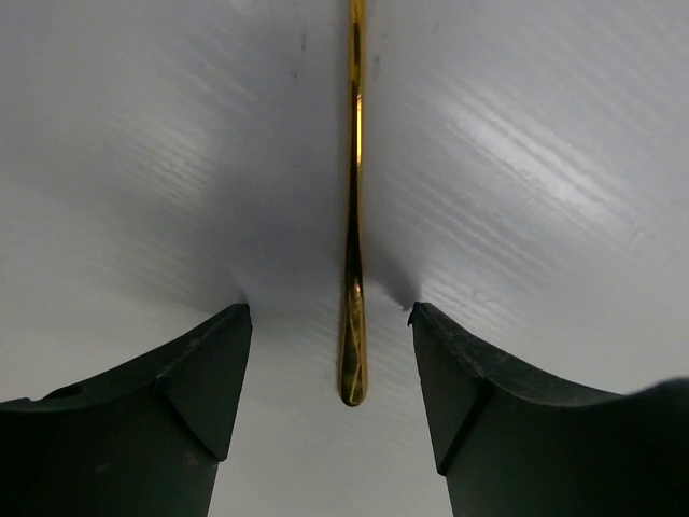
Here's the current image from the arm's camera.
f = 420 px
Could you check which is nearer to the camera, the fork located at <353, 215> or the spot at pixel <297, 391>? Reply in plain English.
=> That would be the fork located at <353, 215>.
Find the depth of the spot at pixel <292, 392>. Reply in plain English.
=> The camera is 17 cm from the spot at pixel <292, 392>.
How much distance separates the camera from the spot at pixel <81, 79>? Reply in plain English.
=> I'd say 11 cm.
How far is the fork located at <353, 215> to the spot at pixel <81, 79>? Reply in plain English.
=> Just about 8 cm.
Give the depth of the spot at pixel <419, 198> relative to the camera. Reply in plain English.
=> I'd estimate 13 cm.
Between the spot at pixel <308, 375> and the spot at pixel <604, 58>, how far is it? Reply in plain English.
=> 14 cm
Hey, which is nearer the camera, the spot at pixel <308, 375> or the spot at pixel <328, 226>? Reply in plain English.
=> Going with the spot at pixel <328, 226>.
